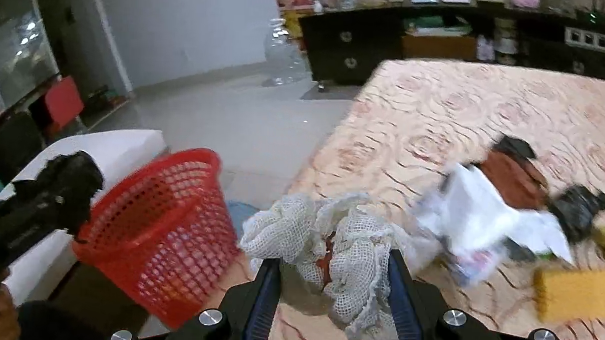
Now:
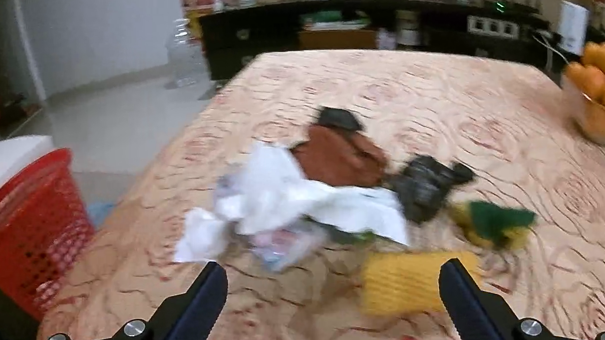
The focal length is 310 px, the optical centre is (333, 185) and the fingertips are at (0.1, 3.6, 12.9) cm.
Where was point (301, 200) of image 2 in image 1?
[505, 223]
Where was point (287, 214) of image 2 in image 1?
[493, 235]
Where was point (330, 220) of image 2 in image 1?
[523, 242]
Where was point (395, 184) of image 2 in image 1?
[556, 209]
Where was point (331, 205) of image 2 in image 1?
[521, 227]
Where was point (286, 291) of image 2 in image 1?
[474, 303]
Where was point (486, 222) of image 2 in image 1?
out of view
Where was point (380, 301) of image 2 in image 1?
[556, 312]
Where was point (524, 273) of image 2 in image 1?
out of view
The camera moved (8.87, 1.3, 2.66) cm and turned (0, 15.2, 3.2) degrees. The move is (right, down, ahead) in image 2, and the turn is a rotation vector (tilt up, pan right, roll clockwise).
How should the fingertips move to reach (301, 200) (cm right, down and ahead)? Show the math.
Same point in image 1: (505, 223)
Lens distortion: too large to triangulate
Depth by eye ≈ 19.8 cm
Right of the camera = (x − centre x) × depth / focal length = (301 − 333) × 19.8 / 310 = -2.0 cm
Down from the camera = (y − centre y) × depth / focal length = (200 − 185) × 19.8 / 310 = 1.0 cm
Offset = (right, down, depth) − fingertips = (-2.0, 1.0, 19.8) − (0.1, 3.6, 12.9) = (-2.1, -2.6, 6.9) cm
Between the fingers? no
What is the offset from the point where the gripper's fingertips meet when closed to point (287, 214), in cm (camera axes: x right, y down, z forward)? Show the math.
Same point in image 1: (493, 235)
Lens distortion: too large to triangulate
Depth by eye ≈ 19.5 cm
Right of the camera = (x − centre x) × depth / focal length = (287 − 333) × 19.5 / 310 = -2.9 cm
Down from the camera = (y − centre y) × depth / focal length = (214 − 185) × 19.5 / 310 = 1.8 cm
Offset = (right, down, depth) − fingertips = (-2.9, 1.8, 19.5) − (0.1, 3.6, 12.9) = (-3.0, -1.8, 6.6) cm
Between the fingers? no
